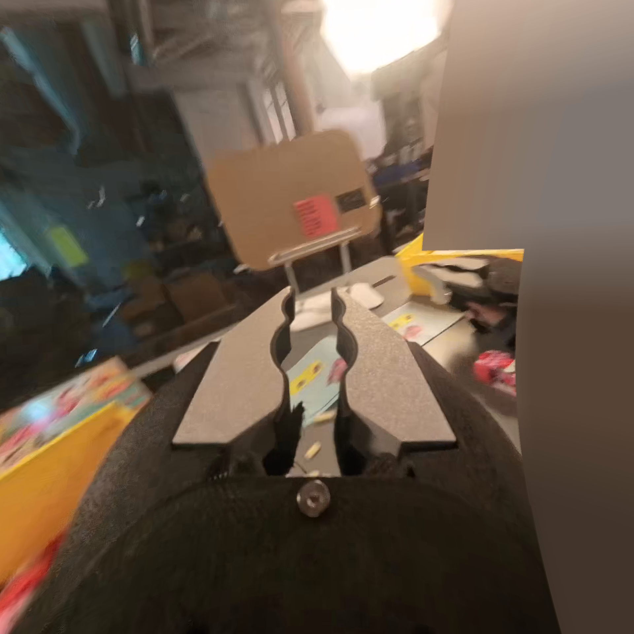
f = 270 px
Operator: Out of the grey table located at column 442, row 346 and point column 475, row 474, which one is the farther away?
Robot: The grey table located at column 442, row 346.
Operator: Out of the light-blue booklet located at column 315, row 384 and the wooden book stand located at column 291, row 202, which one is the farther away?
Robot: The wooden book stand.
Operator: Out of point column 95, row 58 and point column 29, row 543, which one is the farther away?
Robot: Point column 95, row 58.
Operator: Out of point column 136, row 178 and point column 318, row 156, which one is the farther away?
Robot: Point column 136, row 178.
